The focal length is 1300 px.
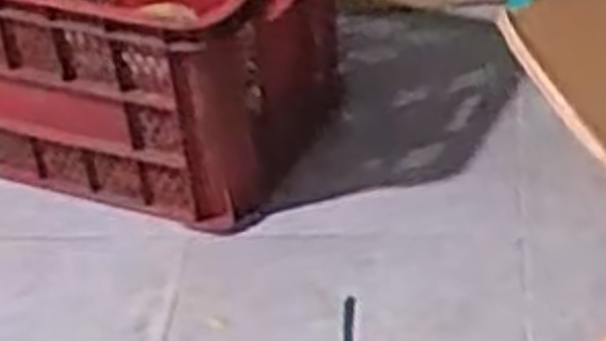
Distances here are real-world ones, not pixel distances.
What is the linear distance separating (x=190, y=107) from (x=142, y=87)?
0.059 meters

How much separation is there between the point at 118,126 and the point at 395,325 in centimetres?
40.8

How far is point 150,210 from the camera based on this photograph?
1.636 metres

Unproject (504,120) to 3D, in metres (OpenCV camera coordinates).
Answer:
(0.269, -0.067, 1.729)

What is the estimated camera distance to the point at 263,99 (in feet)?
5.138

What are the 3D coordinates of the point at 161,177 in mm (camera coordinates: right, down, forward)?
(-171, 8, 1609)

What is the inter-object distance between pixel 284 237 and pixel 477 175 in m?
0.257

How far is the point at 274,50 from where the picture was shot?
1.574 meters

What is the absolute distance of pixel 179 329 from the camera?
4.932 feet

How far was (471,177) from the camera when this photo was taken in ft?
5.435

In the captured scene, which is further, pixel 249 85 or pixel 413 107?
pixel 413 107

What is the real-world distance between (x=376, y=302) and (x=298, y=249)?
12.1 centimetres

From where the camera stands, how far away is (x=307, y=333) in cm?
146.6

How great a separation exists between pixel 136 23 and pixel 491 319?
540 millimetres

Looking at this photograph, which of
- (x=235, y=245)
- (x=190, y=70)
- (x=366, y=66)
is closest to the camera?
(x=190, y=70)

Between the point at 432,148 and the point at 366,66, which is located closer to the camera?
the point at 432,148

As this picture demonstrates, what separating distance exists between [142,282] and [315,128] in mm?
318

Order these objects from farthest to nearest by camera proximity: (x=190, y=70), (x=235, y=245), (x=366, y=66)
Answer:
1. (x=366, y=66)
2. (x=235, y=245)
3. (x=190, y=70)

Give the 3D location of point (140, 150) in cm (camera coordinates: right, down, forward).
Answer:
(-19.4, -2.4, 159.8)

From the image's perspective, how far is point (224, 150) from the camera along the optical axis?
158.2cm

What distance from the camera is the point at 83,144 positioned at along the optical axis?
5.306ft

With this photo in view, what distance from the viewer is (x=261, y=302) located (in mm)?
1483

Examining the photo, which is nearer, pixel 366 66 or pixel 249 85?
pixel 249 85
